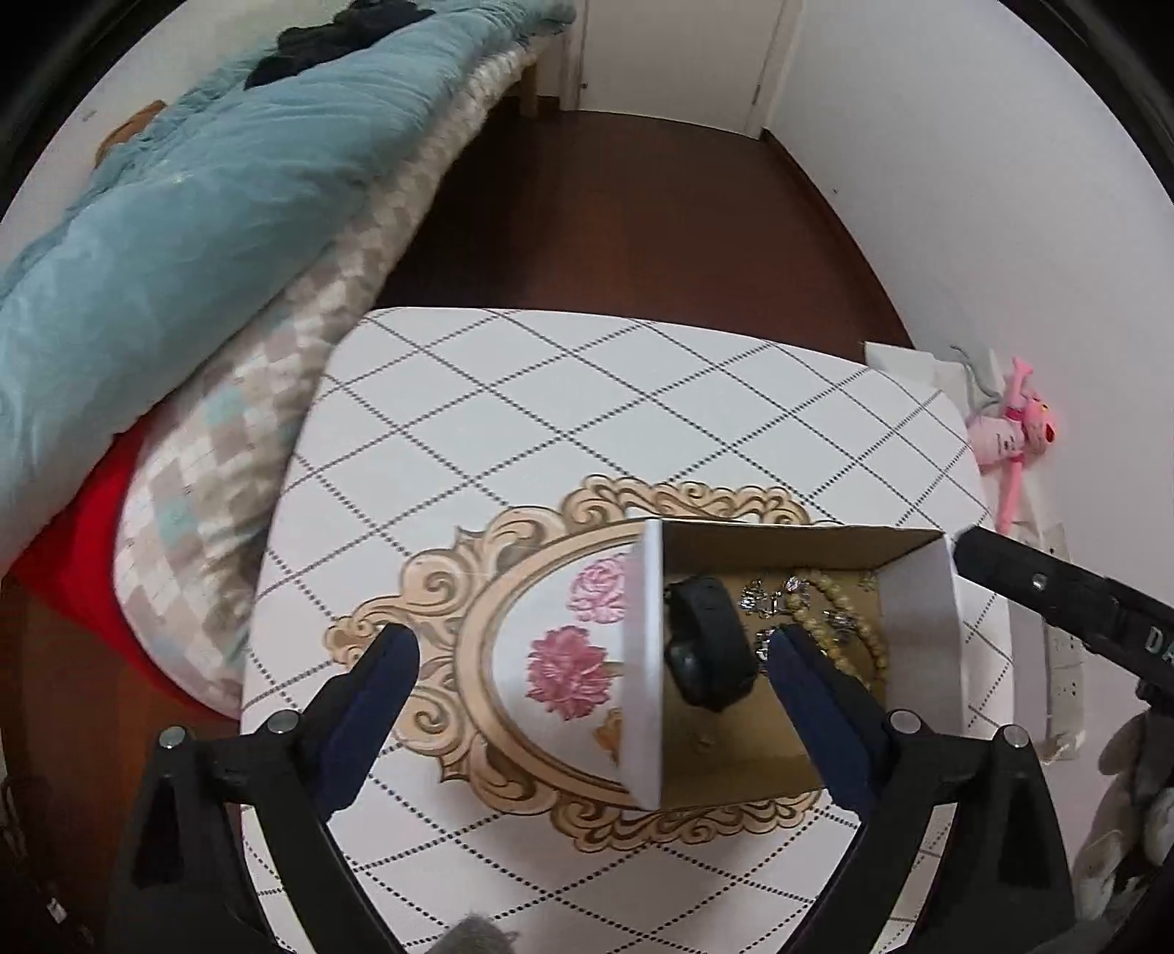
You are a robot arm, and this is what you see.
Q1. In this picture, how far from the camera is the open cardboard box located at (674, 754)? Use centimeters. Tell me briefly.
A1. The camera sees the open cardboard box located at (674, 754) at a depth of 20.5cm.

